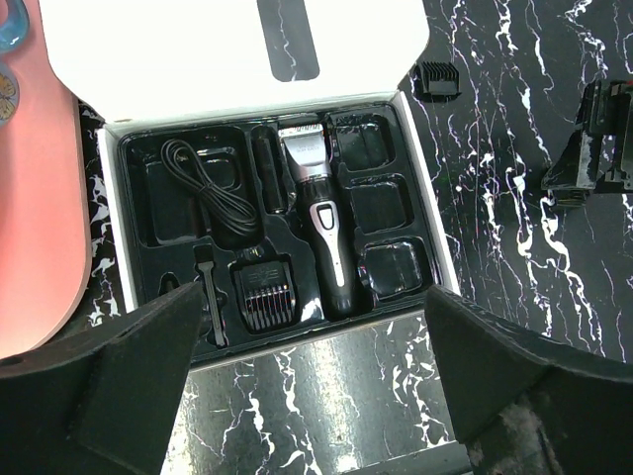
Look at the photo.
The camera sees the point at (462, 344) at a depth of 111 millimetres.
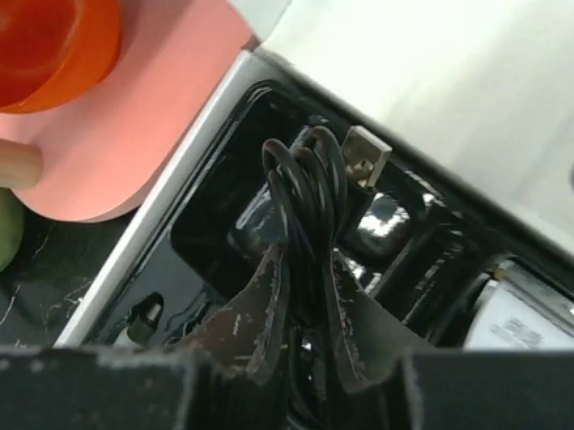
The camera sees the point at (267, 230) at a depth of 284 millimetres.
